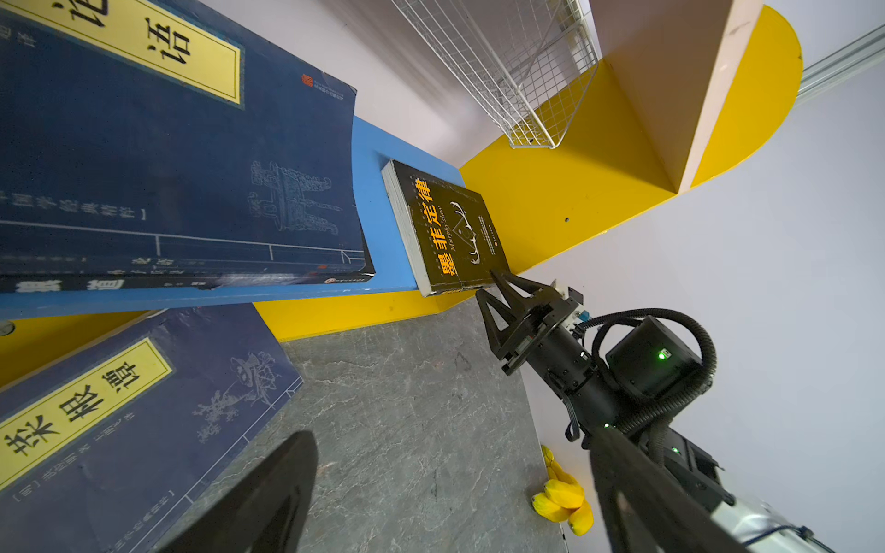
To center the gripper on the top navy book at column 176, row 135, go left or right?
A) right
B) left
B) left
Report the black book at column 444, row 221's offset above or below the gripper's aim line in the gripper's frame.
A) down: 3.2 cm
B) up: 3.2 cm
A) down: 3.2 cm
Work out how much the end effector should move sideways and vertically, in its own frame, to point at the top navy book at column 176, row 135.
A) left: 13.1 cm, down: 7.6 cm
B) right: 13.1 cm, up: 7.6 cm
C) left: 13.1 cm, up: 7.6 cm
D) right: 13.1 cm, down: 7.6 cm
C) left: 13.1 cm, up: 7.6 cm
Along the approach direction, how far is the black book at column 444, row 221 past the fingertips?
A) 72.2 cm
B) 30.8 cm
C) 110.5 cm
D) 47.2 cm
B) 30.8 cm
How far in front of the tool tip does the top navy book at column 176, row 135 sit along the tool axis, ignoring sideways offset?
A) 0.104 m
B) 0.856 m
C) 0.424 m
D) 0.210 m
A) 0.104 m
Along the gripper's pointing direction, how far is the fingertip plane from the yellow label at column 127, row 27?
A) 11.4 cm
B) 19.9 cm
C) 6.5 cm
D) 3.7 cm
A) 11.4 cm
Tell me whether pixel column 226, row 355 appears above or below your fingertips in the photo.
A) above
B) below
A) above
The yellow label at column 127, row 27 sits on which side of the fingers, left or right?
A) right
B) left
B) left
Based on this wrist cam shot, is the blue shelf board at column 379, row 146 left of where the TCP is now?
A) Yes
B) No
A) Yes
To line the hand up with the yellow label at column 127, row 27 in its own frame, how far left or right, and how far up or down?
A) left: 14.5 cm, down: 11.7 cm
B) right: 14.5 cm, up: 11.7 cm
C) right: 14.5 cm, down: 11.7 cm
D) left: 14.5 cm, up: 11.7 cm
D) left: 14.5 cm, up: 11.7 cm
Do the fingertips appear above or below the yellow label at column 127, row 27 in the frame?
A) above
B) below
B) below
